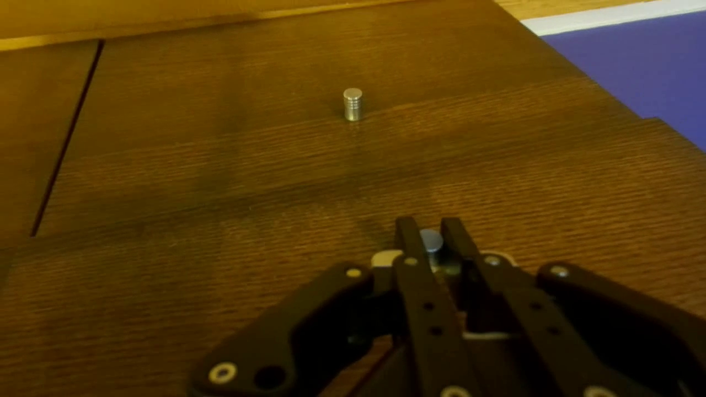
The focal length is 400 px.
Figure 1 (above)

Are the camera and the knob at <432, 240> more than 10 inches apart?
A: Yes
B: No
B
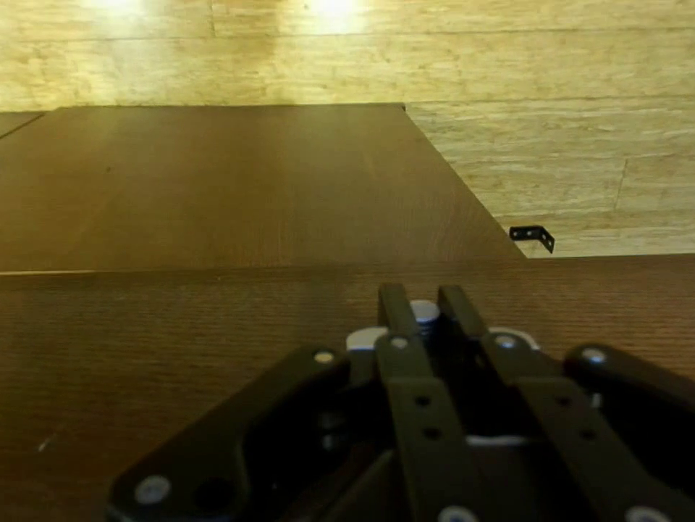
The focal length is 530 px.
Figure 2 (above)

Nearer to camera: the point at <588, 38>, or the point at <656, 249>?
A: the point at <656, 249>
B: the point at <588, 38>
B
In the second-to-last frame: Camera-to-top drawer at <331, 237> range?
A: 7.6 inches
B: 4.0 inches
A
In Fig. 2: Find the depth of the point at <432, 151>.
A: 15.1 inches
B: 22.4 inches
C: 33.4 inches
C
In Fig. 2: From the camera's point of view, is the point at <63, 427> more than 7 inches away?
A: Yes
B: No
A
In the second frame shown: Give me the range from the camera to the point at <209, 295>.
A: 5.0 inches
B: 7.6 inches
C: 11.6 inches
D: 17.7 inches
D
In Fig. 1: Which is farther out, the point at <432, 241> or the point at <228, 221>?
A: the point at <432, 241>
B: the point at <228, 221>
B
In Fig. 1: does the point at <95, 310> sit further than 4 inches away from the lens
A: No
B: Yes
B
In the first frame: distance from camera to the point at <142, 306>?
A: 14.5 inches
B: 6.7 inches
B
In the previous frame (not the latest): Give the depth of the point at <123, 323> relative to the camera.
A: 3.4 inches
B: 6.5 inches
B
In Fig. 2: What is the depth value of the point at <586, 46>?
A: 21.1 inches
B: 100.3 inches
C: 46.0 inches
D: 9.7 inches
C
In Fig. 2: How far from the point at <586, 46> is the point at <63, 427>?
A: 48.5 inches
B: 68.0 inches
A
